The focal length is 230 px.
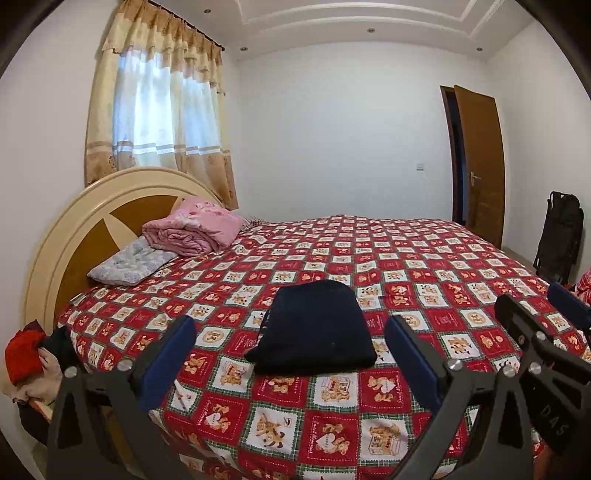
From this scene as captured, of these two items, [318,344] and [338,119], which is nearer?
[318,344]

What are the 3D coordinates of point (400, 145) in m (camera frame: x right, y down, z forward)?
(1.223, -1.164, 2.065)

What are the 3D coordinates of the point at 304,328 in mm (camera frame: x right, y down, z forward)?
(30, 146, 414)

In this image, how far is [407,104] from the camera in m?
1.886

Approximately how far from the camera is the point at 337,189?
7.749 feet

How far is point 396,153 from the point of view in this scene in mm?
2103

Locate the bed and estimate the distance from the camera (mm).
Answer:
(424, 266), 709 mm

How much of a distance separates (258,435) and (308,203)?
237.1 cm

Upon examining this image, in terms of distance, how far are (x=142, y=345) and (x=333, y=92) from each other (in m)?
2.724

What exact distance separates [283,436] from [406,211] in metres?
2.511

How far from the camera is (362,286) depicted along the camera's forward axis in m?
0.670

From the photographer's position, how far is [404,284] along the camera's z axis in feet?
2.043

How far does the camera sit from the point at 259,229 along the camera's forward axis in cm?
162.8

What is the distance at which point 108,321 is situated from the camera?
21.05 inches

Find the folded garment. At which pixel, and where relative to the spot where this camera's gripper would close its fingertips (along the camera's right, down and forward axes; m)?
(313, 328), offset (0.048, 0.112, 0.282)

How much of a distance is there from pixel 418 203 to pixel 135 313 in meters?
2.636

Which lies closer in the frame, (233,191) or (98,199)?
(98,199)

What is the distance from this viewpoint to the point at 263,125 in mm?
2314

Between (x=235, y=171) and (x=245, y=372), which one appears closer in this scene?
(x=245, y=372)
